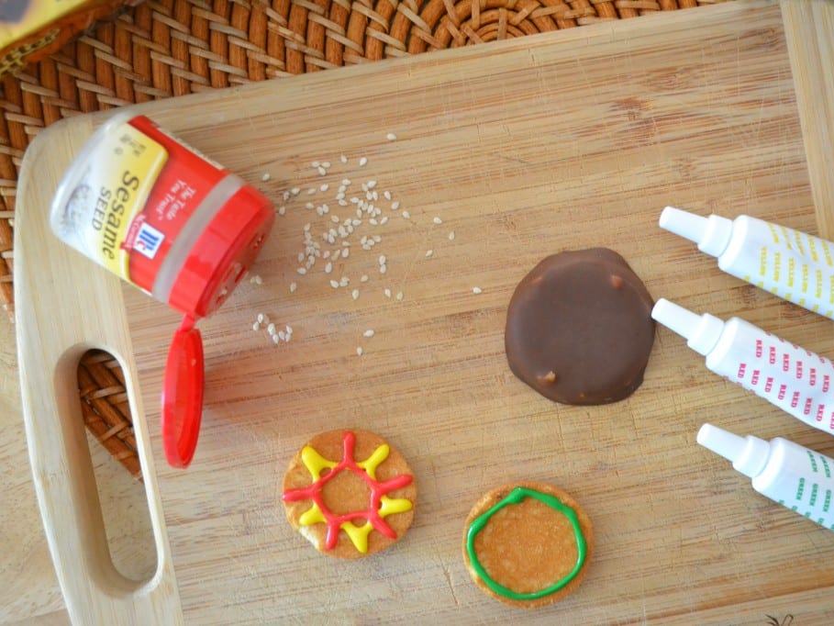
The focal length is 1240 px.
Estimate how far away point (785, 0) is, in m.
0.37
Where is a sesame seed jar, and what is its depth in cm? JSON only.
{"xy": [162, 240], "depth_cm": 33.3}
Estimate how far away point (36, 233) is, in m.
0.37
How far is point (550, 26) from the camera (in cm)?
37.7
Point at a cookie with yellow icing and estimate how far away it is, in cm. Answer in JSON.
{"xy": [350, 494], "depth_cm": 37.1}
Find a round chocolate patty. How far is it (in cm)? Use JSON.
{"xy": [581, 327], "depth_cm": 36.8}
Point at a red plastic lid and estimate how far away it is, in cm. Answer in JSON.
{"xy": [183, 394], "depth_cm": 36.3}
